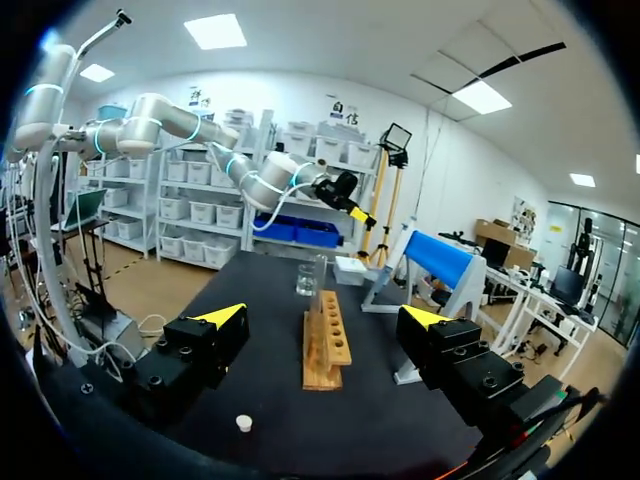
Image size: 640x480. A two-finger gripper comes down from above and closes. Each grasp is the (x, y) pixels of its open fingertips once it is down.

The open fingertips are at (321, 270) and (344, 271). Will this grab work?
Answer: No

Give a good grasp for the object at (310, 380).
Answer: [[307, 270], [330, 273]]

